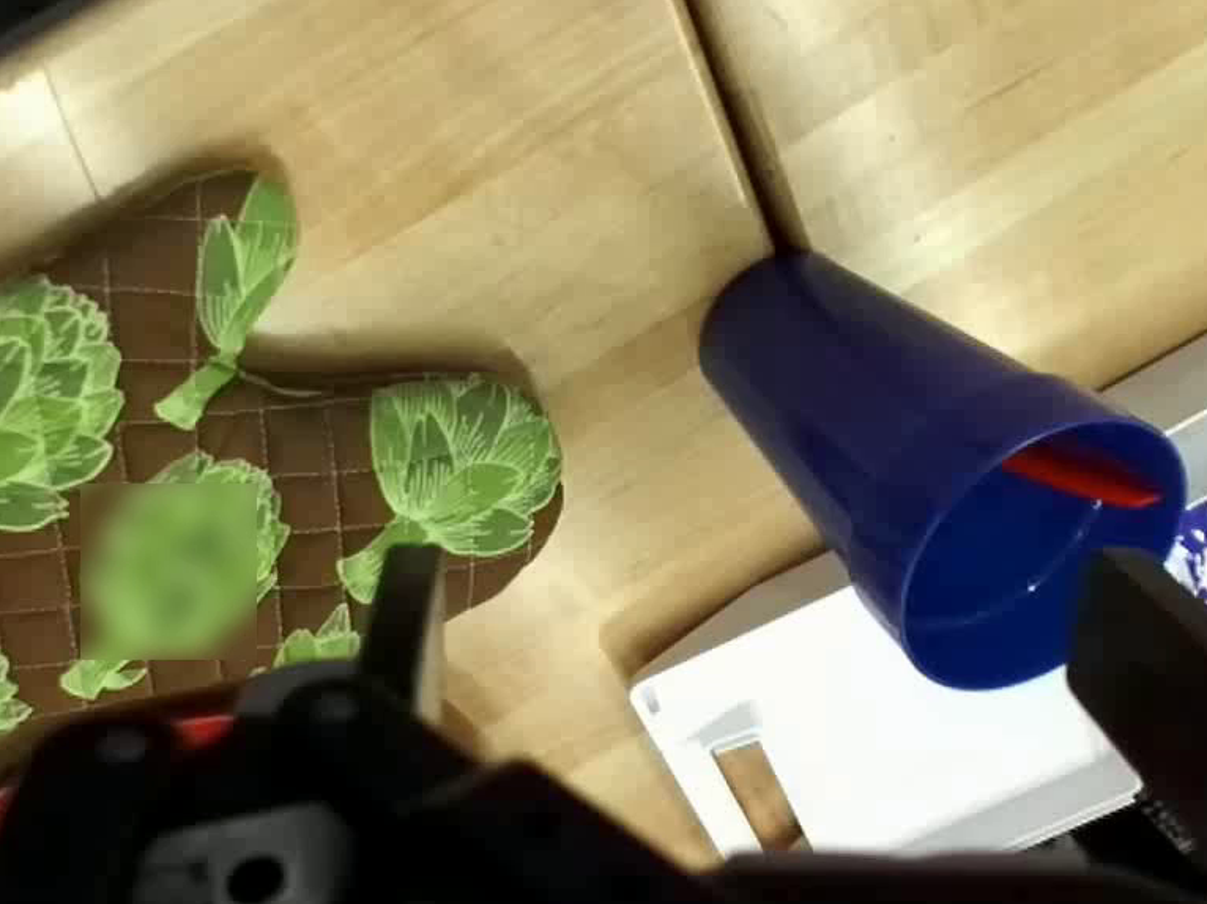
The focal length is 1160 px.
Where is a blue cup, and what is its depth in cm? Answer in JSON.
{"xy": [887, 410], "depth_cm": 32.3}
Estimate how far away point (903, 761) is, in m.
0.573
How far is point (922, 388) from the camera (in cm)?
32.2
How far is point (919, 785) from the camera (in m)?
0.588
